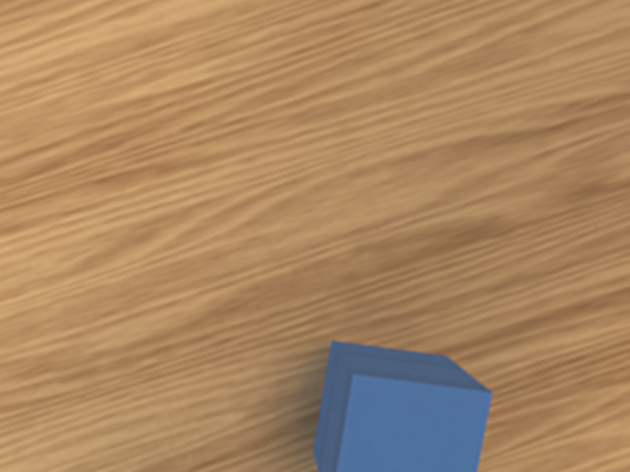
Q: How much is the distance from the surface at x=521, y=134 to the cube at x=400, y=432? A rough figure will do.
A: The distance is about 107 millimeters.
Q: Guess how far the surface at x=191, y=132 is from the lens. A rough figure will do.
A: 215 millimeters.
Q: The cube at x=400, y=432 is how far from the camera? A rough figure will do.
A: Looks like 190 millimeters.
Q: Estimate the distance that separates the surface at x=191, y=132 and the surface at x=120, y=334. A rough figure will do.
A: About 71 millimeters, straight-line.
